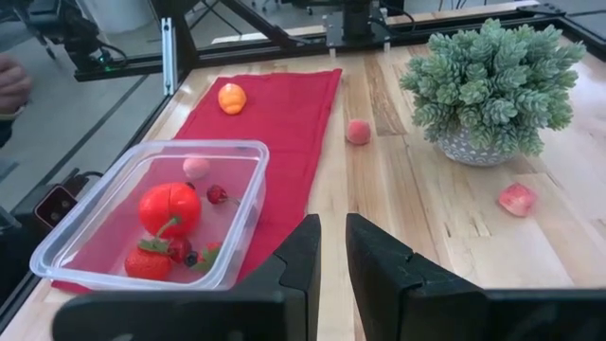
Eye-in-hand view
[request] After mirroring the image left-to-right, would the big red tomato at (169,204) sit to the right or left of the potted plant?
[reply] right
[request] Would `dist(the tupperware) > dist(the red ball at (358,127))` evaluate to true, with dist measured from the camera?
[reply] no
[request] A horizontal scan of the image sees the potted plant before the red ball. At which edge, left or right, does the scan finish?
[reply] left
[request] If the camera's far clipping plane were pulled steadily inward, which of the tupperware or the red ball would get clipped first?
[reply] the red ball
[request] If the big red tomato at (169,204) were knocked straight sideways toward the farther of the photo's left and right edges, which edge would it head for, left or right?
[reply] right
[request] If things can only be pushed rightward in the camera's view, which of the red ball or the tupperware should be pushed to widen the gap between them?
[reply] the red ball
